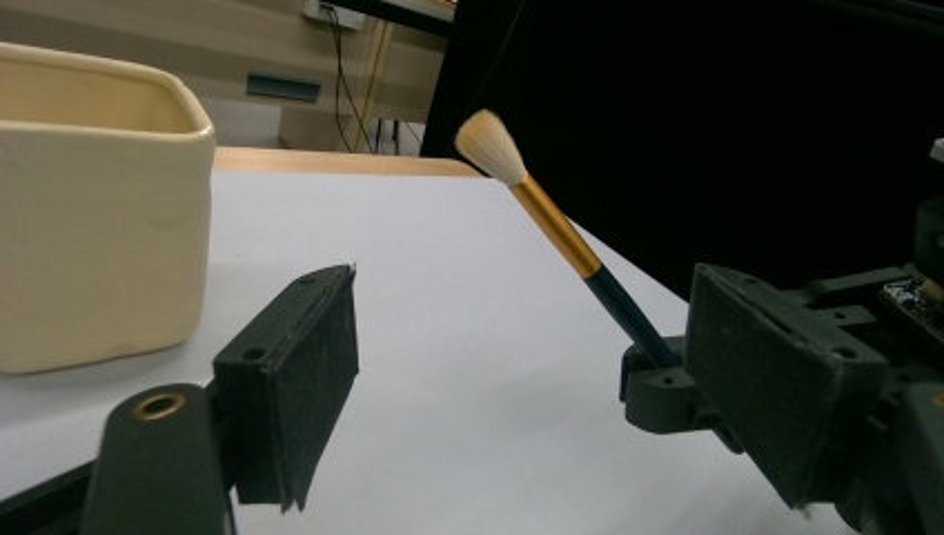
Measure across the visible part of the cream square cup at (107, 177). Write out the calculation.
Actual span ≈ 13.0 cm
Edges: (107, 59), (107, 357)
Span in the image = 357 − 59 = 298 px
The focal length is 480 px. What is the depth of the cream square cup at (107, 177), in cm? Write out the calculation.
Depth = focal length × actual span / span in the image = 480 × 13.0 / 298 = 20.9 cm
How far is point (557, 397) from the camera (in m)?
0.294
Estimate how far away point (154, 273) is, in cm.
19.8
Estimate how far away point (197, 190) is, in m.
0.189
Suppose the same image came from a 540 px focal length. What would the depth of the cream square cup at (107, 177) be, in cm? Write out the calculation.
Depth = focal length × actual span / span in the image = 540 × 13.0 / 298 = 23.6 cm
